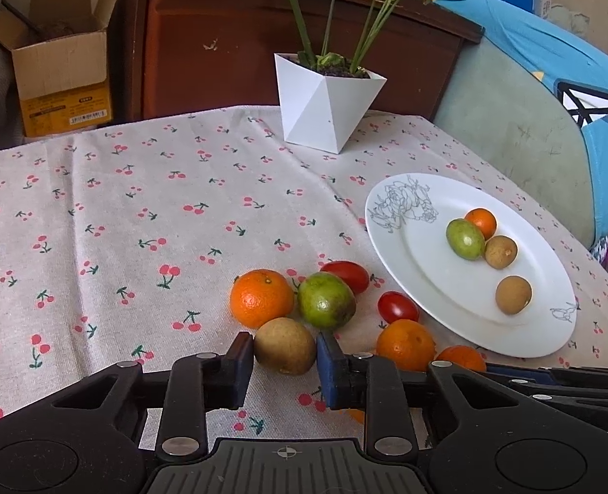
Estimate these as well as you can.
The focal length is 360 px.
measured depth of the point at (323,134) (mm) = 345
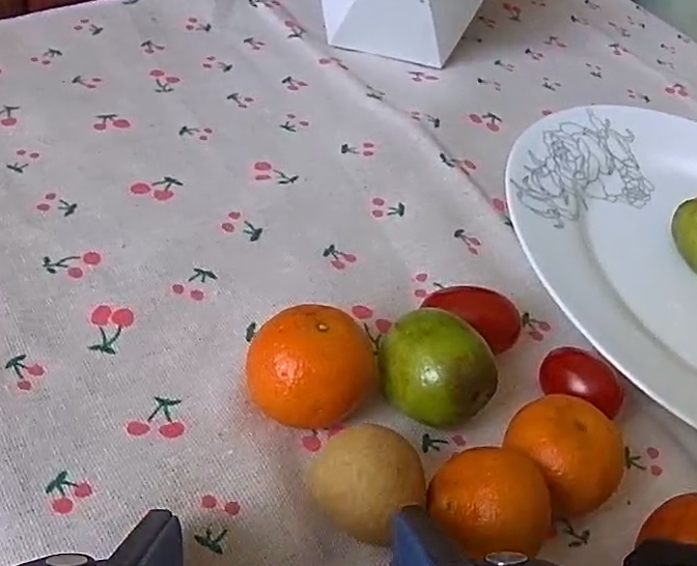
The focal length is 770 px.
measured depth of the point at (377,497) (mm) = 166
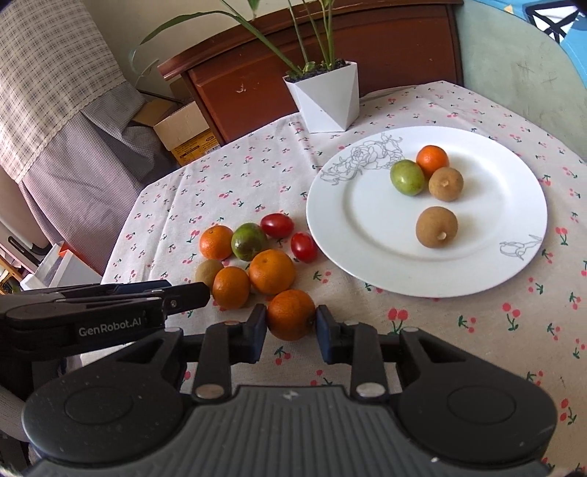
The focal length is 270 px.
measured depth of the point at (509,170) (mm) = 173
